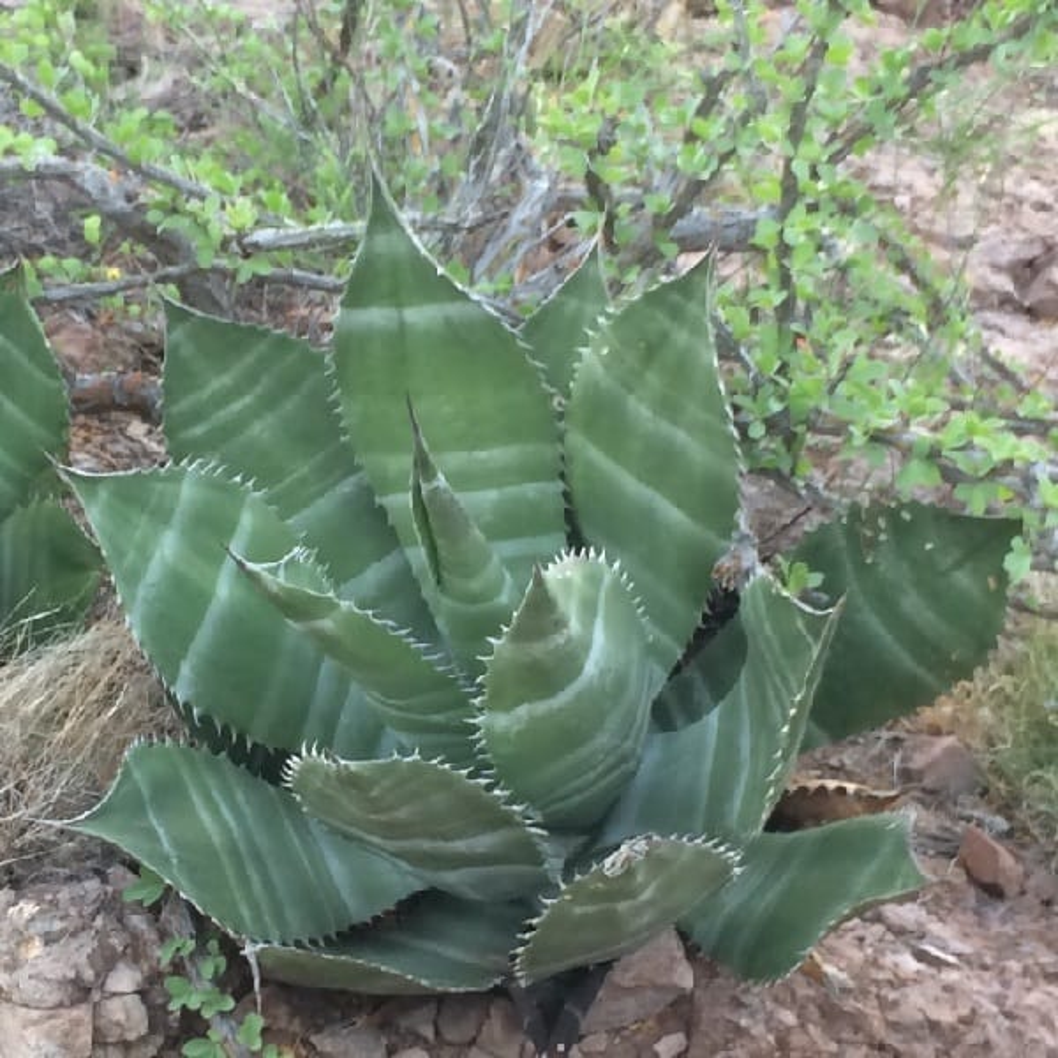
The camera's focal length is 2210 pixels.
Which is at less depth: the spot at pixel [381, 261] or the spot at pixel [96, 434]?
The spot at pixel [381, 261].
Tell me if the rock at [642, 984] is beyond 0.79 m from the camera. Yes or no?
Yes.
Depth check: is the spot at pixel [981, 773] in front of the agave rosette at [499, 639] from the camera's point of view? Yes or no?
No.
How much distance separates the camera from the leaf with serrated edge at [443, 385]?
About 1.37 m.
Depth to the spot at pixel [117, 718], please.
About 1.50 m.
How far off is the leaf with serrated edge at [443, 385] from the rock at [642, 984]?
About 0.39 m.
